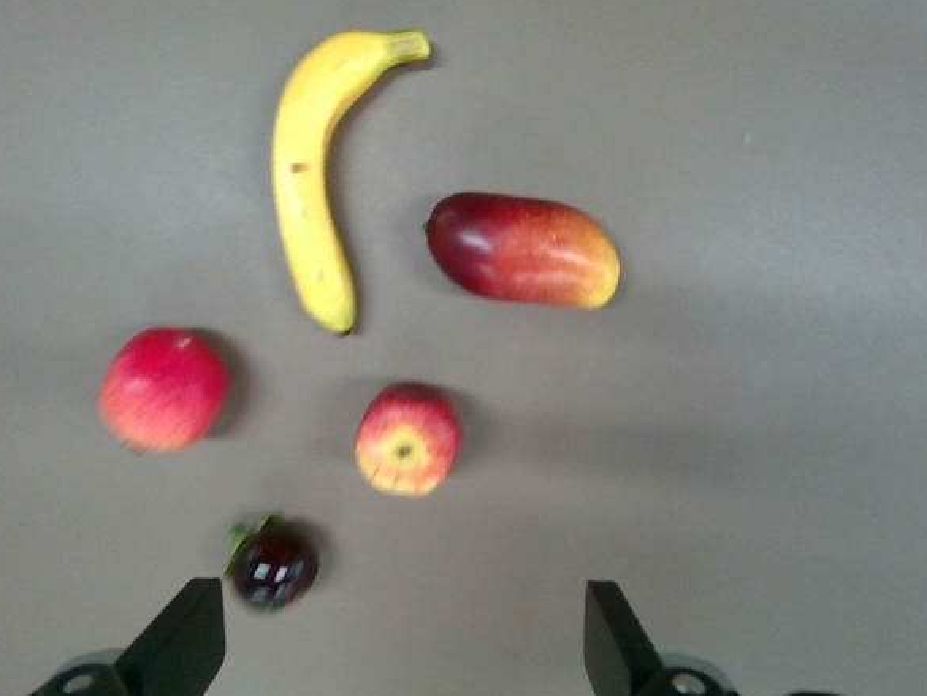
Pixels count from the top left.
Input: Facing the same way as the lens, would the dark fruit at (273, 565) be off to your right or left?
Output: left
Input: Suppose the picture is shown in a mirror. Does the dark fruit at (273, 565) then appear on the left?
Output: no
